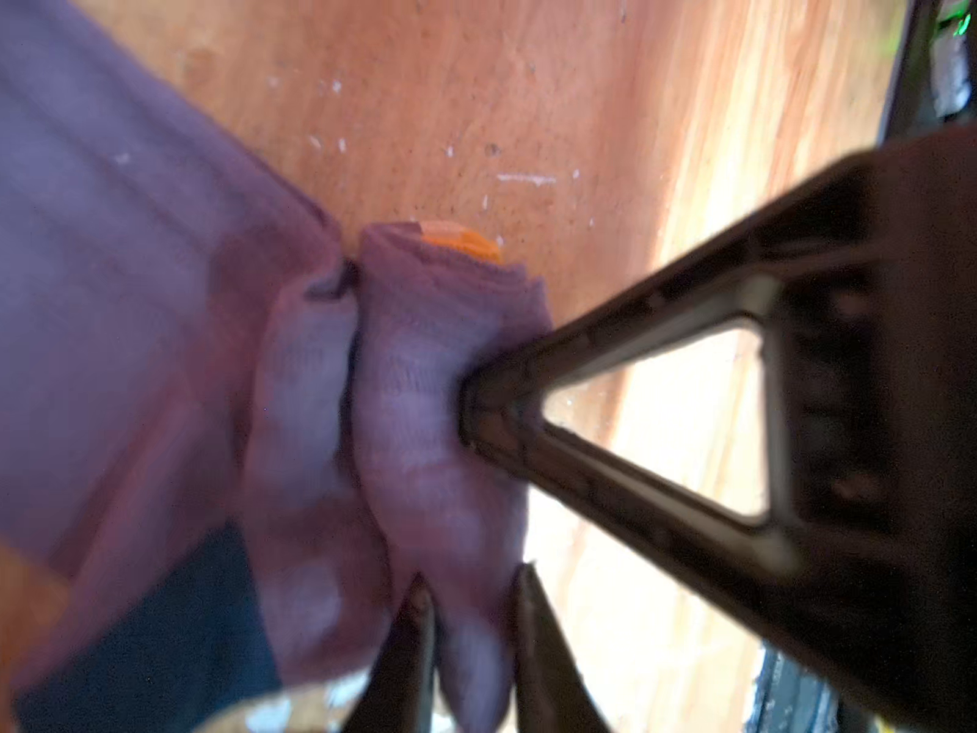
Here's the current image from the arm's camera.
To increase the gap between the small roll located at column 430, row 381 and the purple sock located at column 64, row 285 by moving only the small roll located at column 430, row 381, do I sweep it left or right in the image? right
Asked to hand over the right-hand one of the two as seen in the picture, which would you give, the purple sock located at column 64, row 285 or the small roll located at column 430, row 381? the small roll
